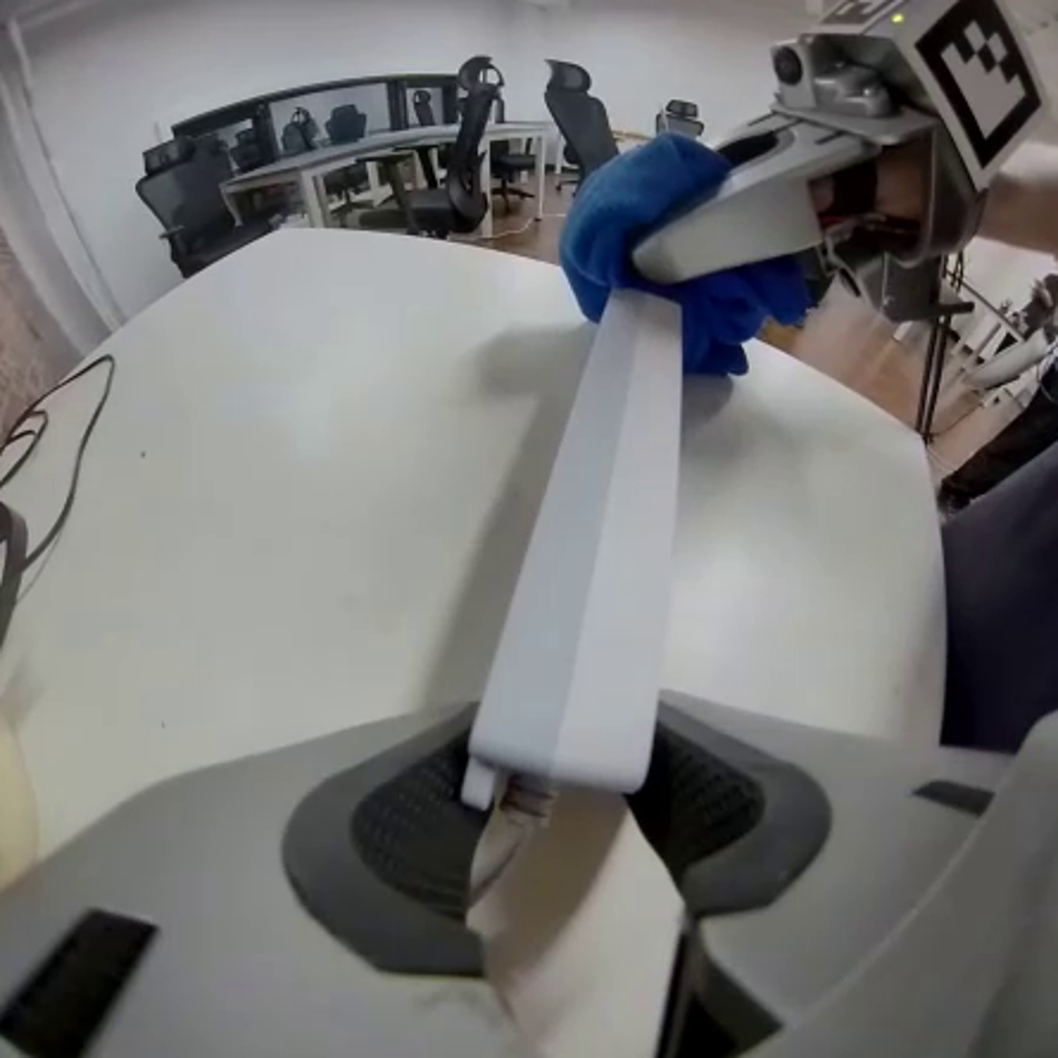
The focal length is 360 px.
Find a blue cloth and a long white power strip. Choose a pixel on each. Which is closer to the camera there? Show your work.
Blue cloth: at (723, 307), depth ≈ 14.3 cm
Long white power strip: at (571, 693), depth ≈ 8.3 cm
Comparison: 8.3 < 14.3
Answer: long white power strip
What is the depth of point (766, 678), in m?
0.115
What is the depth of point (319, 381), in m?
0.181
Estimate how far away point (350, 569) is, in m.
0.126
